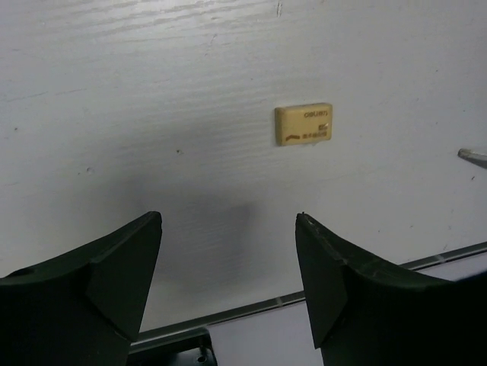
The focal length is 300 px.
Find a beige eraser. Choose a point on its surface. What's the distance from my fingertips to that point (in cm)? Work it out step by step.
Where the fingertips would meet: at (226, 219), depth ~ 14.9 cm
Beige eraser: at (303, 124), depth ~ 17.9 cm
Ahead = object depth - fingertip depth = 17.9 - 14.9 = 3.0 cm
Right of the fingertips ~ 4.5 cm
Down from the fingertips ~ -5.3 cm
Total distance = sqrt(ahead**2 + right**2 + down**2) = sqrt(3.0**2 + 4.5**2 + (-5.3)**2) = 7.6 cm
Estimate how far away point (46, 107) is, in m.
0.161
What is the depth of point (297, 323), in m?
0.251
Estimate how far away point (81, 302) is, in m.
0.076
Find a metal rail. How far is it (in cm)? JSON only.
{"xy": [265, 306], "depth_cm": 24.2}
